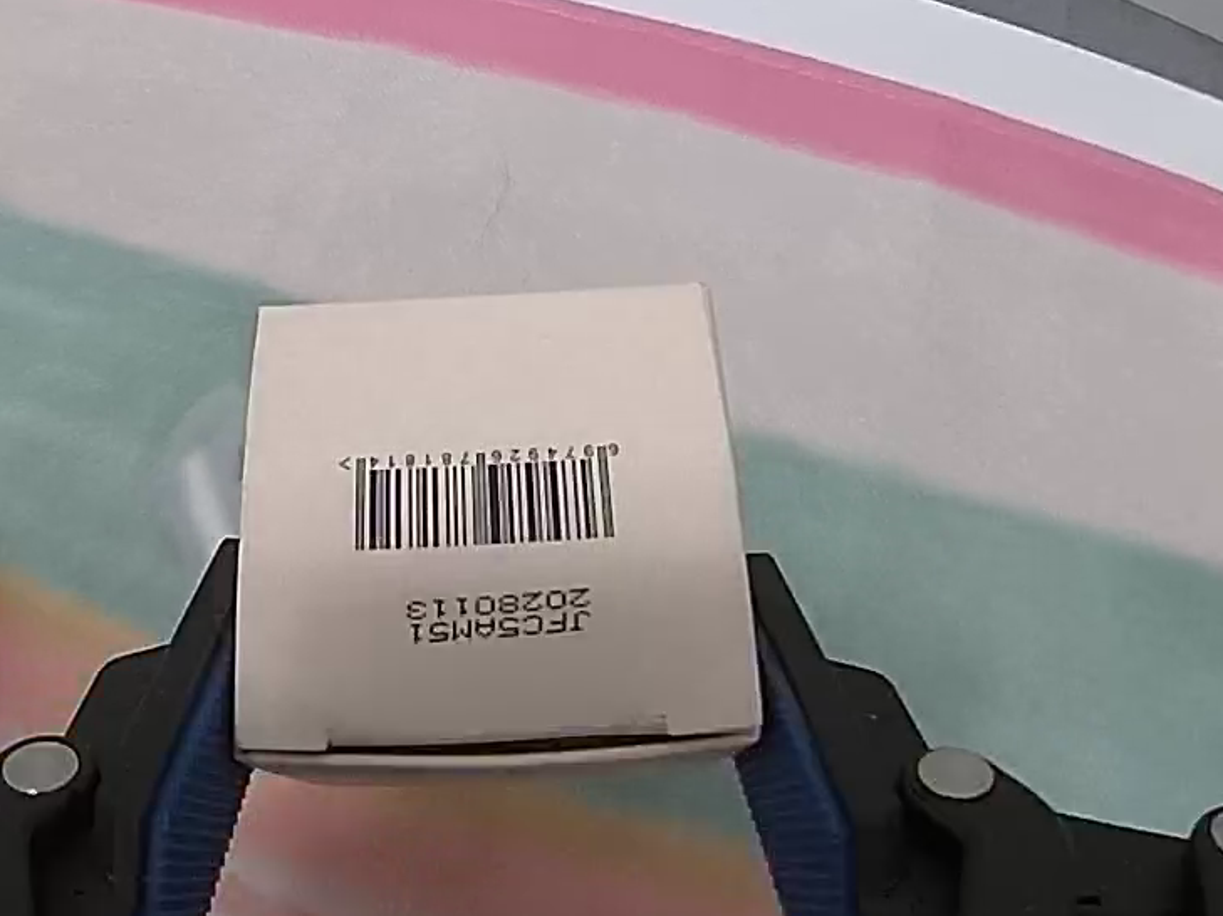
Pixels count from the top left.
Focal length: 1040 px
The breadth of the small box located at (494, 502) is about fifty millimetres.
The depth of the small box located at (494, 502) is one hundred three millimetres.
